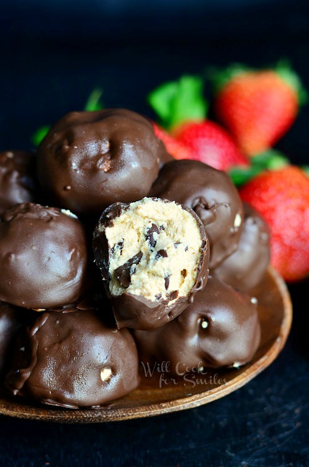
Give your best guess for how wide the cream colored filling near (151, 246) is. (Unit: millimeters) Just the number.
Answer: 27
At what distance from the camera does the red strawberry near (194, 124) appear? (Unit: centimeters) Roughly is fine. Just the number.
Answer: 35
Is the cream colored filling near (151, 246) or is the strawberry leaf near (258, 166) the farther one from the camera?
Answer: strawberry leaf
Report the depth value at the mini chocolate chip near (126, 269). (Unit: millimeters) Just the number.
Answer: 220
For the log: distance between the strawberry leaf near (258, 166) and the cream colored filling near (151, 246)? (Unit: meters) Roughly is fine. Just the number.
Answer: 0.12
